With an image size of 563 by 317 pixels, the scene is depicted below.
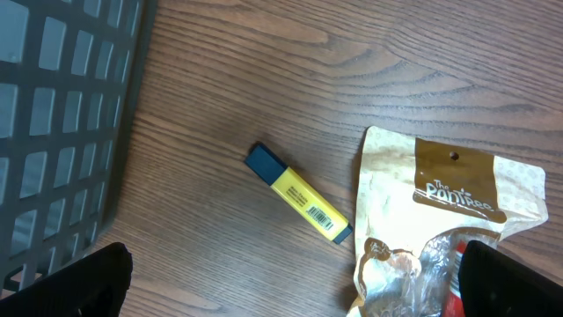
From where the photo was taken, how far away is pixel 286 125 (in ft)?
0.862

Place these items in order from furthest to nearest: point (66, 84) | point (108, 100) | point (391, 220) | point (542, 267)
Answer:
point (542, 267) > point (391, 220) > point (108, 100) > point (66, 84)

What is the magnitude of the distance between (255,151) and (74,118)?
0.431ft

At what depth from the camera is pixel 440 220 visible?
228mm

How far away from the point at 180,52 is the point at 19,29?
0.465 ft

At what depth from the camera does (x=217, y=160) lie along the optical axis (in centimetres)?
27.3

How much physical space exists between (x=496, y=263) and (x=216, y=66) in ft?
0.808

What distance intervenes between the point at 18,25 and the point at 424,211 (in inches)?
10.76

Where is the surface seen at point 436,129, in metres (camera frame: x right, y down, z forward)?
(0.137, -0.027, 0.252)

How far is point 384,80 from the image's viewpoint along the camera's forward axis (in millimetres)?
250

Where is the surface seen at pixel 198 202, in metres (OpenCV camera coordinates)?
(-0.083, 0.043, 0.280)

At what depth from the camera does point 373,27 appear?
0.246m

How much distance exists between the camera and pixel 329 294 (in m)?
0.282

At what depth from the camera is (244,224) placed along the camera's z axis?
0.917ft

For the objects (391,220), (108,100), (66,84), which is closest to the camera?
(66,84)

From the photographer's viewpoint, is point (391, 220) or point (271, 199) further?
point (271, 199)

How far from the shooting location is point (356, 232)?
25.6 cm

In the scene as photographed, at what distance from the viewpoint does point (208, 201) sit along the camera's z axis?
0.916ft

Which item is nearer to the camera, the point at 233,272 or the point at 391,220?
the point at 391,220

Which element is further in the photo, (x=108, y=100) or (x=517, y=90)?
(x=517, y=90)

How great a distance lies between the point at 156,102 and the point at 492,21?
304 mm

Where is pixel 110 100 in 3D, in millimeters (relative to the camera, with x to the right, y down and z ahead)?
(-129, -44, 212)

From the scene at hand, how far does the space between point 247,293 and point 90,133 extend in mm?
205
